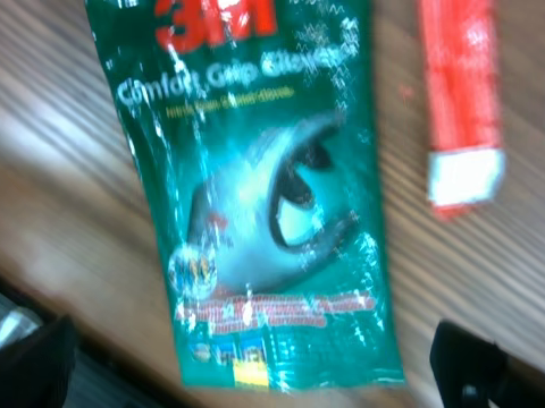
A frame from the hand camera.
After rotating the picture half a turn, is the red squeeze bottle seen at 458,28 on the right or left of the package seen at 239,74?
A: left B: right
A

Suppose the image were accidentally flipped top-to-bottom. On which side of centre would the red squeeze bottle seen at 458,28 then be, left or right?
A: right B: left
A

